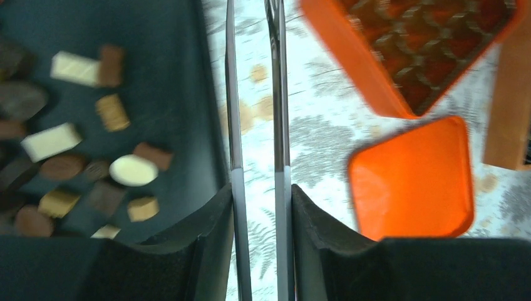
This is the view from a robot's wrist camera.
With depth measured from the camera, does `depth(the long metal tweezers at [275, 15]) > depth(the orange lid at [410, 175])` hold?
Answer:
no
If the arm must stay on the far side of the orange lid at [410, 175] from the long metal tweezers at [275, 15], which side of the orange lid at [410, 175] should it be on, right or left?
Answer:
right
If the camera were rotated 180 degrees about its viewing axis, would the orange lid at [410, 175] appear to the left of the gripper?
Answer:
yes
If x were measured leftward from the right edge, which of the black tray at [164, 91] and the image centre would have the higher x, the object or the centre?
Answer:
the object
